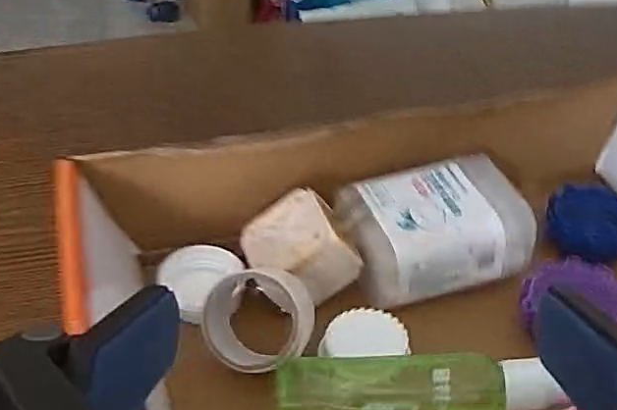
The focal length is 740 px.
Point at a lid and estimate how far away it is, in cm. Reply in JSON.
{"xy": [362, 331], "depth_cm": 30.8}
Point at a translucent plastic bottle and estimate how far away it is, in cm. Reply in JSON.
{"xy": [465, 388], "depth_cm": 25.2}
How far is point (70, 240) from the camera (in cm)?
26.4
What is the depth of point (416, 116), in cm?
36.7
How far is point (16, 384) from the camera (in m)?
0.08
